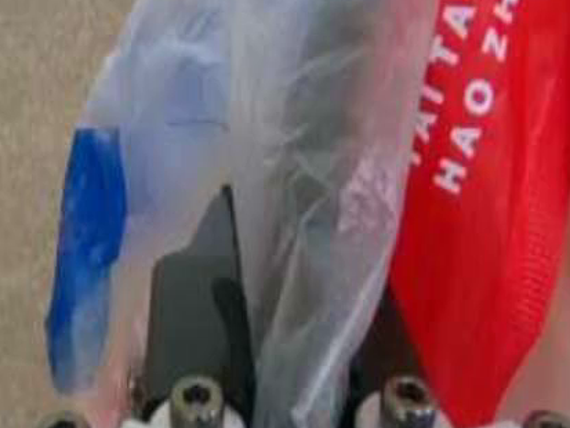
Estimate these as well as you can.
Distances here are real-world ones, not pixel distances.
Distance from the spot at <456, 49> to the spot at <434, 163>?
1.8cm
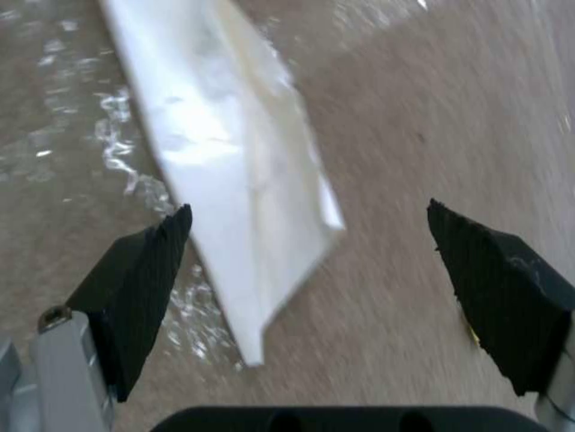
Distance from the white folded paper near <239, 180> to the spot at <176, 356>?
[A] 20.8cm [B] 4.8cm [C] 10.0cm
C
